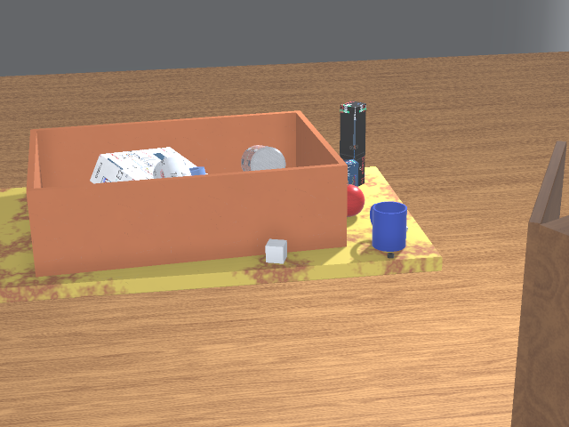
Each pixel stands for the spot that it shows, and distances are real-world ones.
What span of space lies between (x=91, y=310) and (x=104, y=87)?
3.06m

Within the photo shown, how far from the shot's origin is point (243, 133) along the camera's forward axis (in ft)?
7.37

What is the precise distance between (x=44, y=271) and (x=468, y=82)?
15.493 ft

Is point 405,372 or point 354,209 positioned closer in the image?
point 354,209

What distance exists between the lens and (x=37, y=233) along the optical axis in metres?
1.82

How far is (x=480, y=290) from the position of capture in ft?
11.34

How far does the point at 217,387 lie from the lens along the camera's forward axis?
288.1 cm

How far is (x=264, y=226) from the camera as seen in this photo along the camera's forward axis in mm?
1913

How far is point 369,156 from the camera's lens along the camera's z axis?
4853mm

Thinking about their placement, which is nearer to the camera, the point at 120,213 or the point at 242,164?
the point at 120,213

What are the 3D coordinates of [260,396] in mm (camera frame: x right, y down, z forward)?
(-70, 522, 2834)

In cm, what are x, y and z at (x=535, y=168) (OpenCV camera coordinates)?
(117.7, -21.0, 465.3)

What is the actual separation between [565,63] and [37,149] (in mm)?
5190

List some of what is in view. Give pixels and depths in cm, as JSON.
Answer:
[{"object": "box", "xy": [353, 134], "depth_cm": 222.7}, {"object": "mug", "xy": [388, 226], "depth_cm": 192.2}]

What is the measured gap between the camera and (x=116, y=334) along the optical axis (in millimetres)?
3189

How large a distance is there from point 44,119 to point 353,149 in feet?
11.86

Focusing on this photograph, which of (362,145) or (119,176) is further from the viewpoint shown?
(362,145)

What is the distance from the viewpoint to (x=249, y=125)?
7.354 feet
